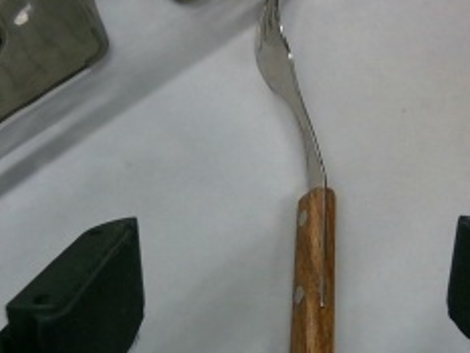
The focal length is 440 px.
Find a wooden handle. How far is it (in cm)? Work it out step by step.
Position in the image: (311, 343)
Endpoints: (293, 320), (333, 321)
Size in the image = √((333 - 293)² + (321 - 320)²) = 40 px
Real size ≈ 1.3 cm
Depth = focal length × real size / size in the image = 440 × 1.3 / 40 = 14.3 cm
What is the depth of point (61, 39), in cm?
15.4
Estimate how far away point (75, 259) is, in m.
0.078
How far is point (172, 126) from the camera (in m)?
0.171
